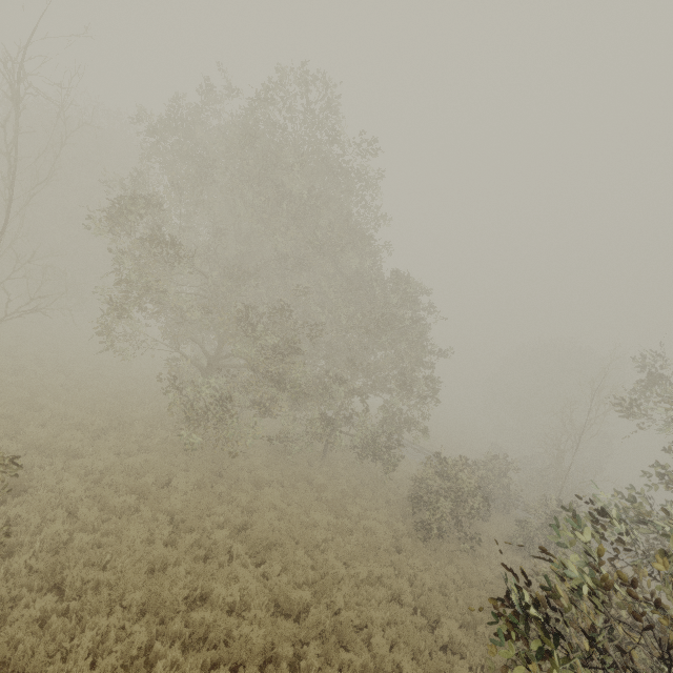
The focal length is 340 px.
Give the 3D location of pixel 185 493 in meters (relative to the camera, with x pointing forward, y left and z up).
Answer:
(11.83, 5.30, -5.53)

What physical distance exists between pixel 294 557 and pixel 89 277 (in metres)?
27.0

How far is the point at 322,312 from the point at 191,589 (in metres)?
12.6

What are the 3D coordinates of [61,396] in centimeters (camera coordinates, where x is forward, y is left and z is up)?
(1470, 1202, -264)

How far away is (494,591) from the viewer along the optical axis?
12188mm

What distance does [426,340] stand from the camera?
18500mm

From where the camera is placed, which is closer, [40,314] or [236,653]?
[236,653]

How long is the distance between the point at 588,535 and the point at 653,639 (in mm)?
7492

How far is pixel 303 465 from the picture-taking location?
679 inches

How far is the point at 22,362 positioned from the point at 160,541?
14105mm

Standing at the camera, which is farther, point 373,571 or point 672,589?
point 373,571

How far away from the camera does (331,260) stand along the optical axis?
17.1m

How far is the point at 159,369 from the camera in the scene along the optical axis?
24312 mm

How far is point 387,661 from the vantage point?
7.98 meters

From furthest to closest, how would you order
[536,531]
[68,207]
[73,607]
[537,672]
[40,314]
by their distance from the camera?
[40,314]
[68,207]
[536,531]
[73,607]
[537,672]

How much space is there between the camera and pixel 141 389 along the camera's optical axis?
1911 centimetres

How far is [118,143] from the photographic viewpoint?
27.6 metres

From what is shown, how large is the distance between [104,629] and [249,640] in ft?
9.20

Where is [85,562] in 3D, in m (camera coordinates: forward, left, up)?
(7.88, 5.88, -5.28)

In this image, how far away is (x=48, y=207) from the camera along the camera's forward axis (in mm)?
24156

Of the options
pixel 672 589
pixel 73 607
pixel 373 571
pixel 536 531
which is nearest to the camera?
pixel 672 589

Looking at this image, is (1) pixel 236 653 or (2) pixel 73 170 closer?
(1) pixel 236 653
